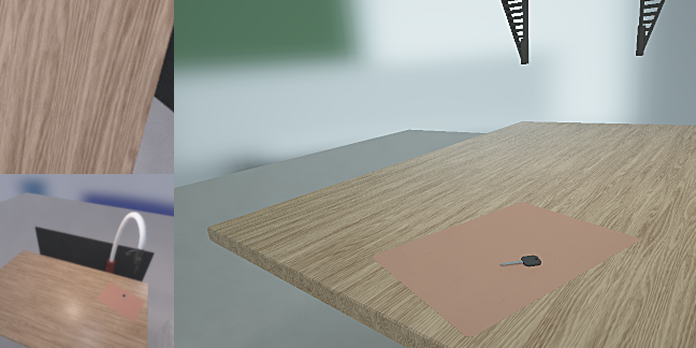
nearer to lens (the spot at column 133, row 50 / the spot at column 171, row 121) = spot at column 133, row 50
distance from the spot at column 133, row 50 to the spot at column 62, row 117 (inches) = 3.1
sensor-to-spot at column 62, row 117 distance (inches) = 14.9
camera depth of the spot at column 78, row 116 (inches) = 15.0
